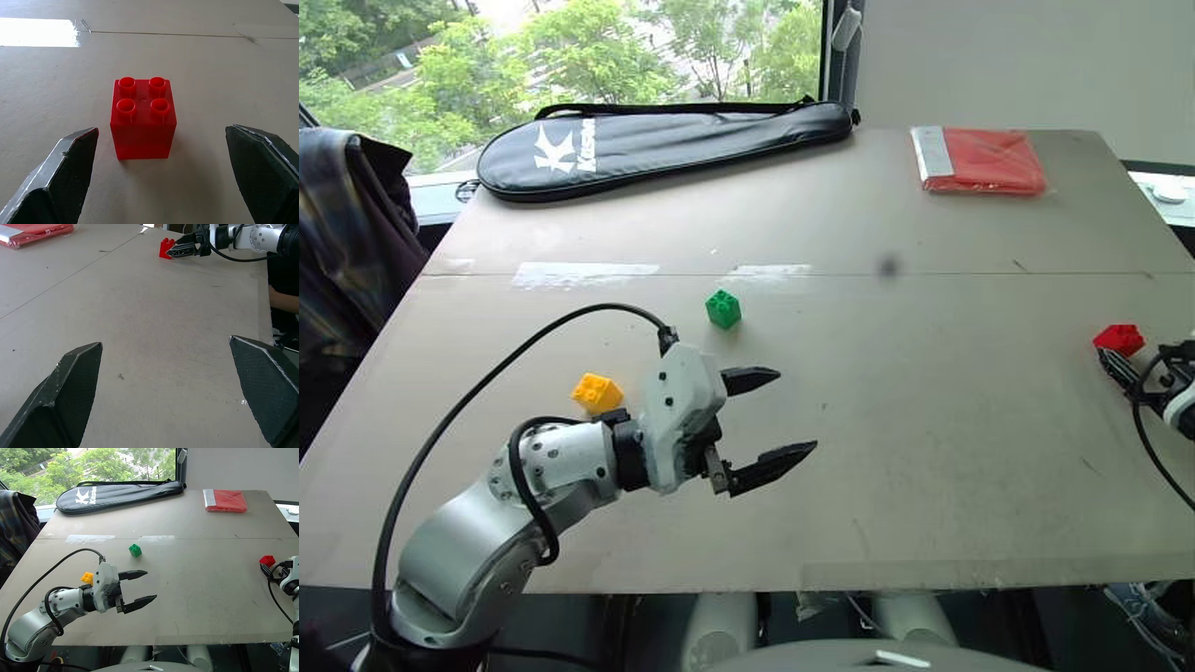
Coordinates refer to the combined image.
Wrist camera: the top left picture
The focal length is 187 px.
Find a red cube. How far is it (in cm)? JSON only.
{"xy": [142, 118], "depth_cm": 10.0}
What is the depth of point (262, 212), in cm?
6.8
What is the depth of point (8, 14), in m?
0.226
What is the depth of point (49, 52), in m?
0.187
